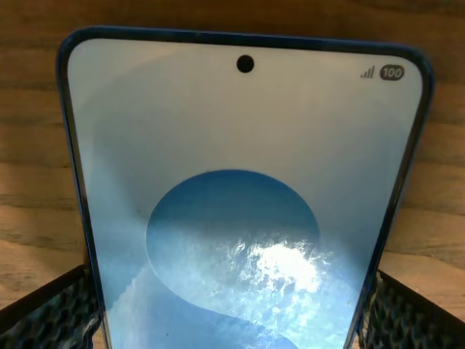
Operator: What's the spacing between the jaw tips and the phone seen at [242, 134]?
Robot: 5.1 cm
